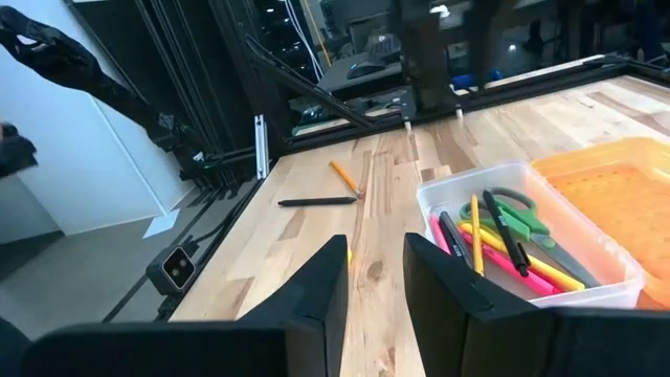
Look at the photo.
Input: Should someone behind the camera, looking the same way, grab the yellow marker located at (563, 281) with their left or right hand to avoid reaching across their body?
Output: Right
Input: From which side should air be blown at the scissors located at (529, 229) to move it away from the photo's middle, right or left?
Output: Left
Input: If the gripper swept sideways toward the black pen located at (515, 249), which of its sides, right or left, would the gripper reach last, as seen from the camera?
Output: Right
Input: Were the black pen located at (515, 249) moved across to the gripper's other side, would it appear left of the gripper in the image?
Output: Yes
